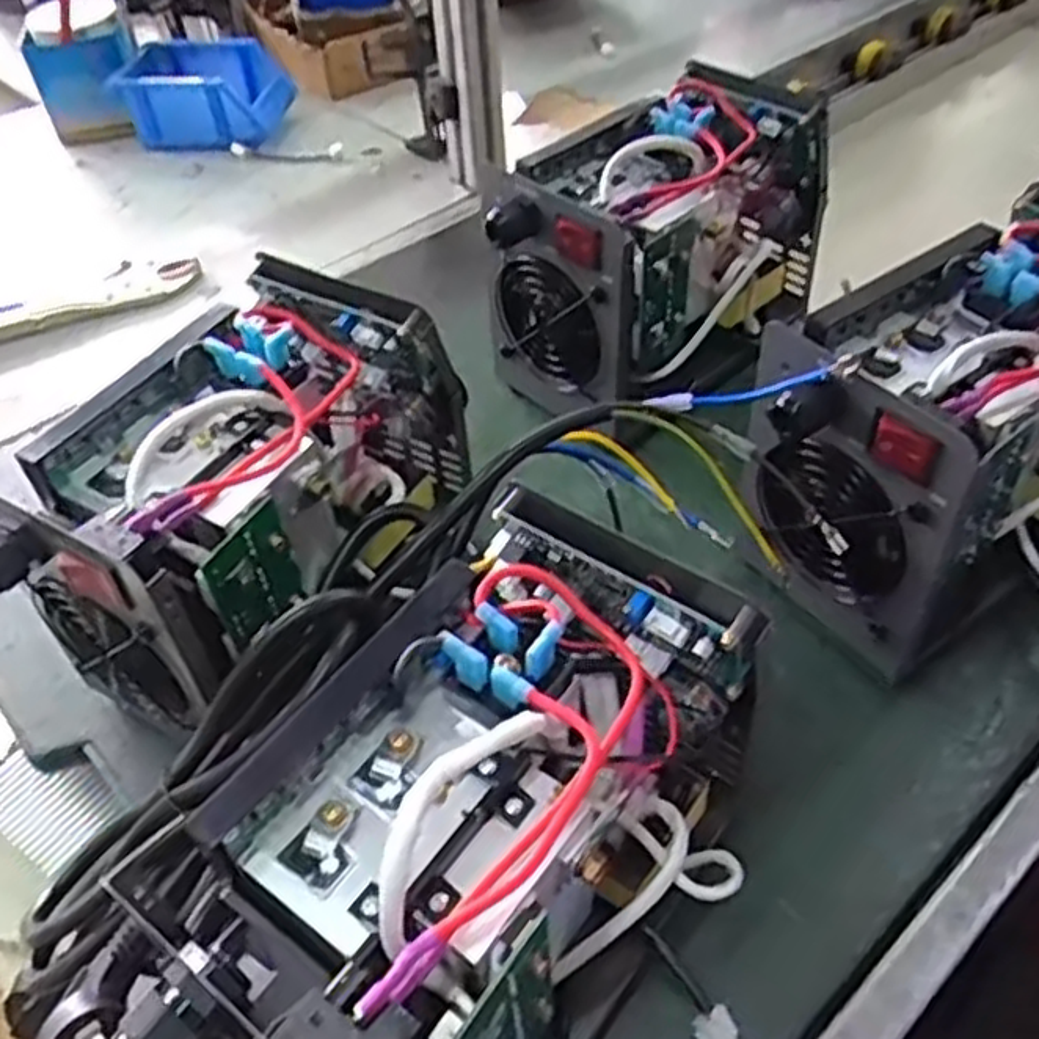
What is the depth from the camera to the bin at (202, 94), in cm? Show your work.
Edge pixels: (118, 97), (296, 87)
Actual size across the line of sight ≈ 18.1 cm
Apparent size = sqrt((296 - 118)^2 + (97 - 87)^2) = 178 px
Focal length ≈ 950 px
Distance from the camera = focal length * actual size / apparent size = 950 * 18.1 / 178 = 96.6 cm
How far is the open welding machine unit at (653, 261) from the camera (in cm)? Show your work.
Edge pixels: (692, 62), (692, 389)
Actual size across the line of sight ≈ 21.1 cm
Apparent size = 389 - 62 = 327 px
Distance from the camera = focal length * actual size / apparent size = 950 * 21.1 / 327 = 61.3 cm
